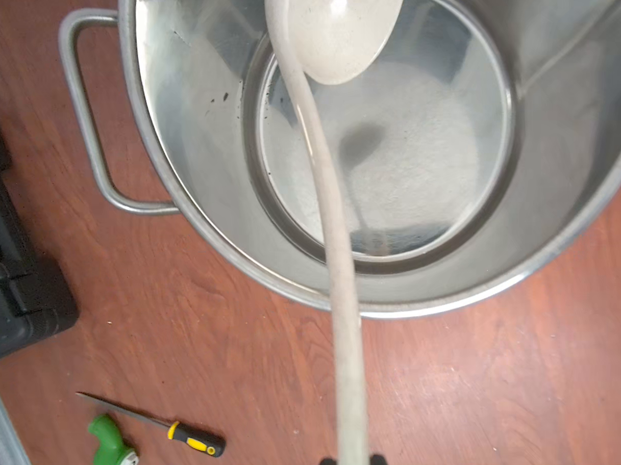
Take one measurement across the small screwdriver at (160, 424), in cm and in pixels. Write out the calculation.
Physical size ≈ 17.3 cm
Edge pixels: (77, 391), (224, 449)
Size in pixels = √((224 - 77)² + (449 - 391)²) = 158 px
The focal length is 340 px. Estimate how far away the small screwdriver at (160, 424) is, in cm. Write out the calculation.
Distance from the camera = focal length · physical size / size in pixels = 340 · 17.3 / 158 = 37.2 cm
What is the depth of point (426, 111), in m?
0.314
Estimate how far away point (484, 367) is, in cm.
34.9
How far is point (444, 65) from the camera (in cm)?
30.8
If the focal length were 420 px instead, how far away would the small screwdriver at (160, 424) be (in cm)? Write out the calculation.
Distance from the camera = focal length · physical size / size in pixels = 420 · 17.3 / 158 = 46.0 cm
